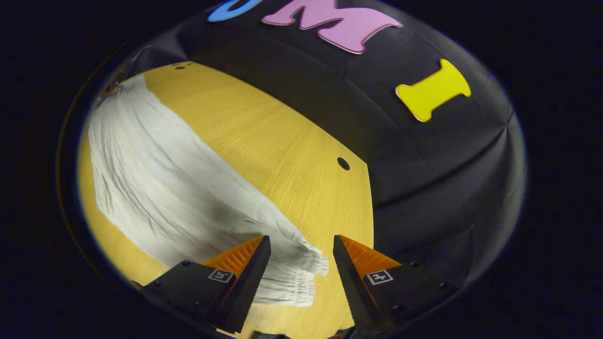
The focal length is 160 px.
**Depth estimate for the spot at (398,202), please. Measure in inches. A rough figure will do. Reply in plain English.**
The spot at (398,202) sits 23 in from the camera.

**I'm wondering how far the spot at (232,252) is from the spot at (366,126). Measure in inches. A rough figure will do. Reply in plain English.**
The spot at (232,252) lies at a distance from the spot at (366,126) of about 23 in.

**Estimate how far from the lens the spot at (232,252) is. Measure in inches. A rough figure will do. Reply in plain English.**
The z-distance from the camera to the spot at (232,252) is 4 in.

**Tell me the distance from the viewpoint to the spot at (378,208). Measure in inches. A rough figure will do. Reply in plain English.**
Seen from the camera, the spot at (378,208) lies at a depth of 26 in.

**Could you check if the spot at (235,257) is closer to the camera than 2 in?**
no

**Quick check: how far is the spot at (315,68) from the spot at (378,208), in inches? A rough figure will do. Reply in plain English.**
The spot at (315,68) and the spot at (378,208) are 29 in apart.

**How far is it from the spot at (419,125) over to the spot at (235,257), in inches? A rough figure will do. Reply in plain English.**
distance from the spot at (419,125) to the spot at (235,257) is roughly 25 in

**Guess how far the spot at (366,126) is from the lens. Measure in inches. A rough figure will do. Reply in plain English.**
The depth at the spot at (366,126) is 20 in.

